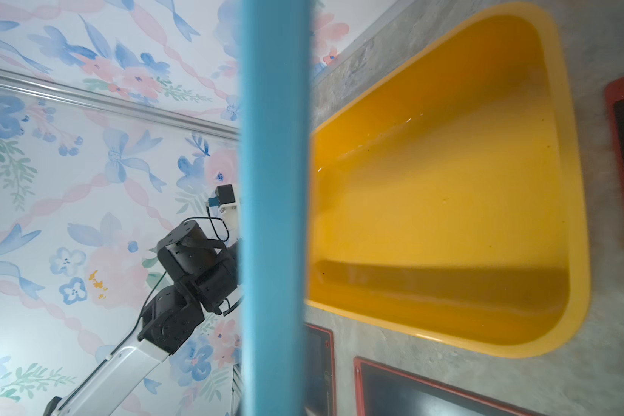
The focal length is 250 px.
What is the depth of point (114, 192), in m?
0.737
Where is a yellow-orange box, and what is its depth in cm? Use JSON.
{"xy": [577, 235], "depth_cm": 14.9}
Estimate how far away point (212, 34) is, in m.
0.485
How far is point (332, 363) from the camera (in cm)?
42.8
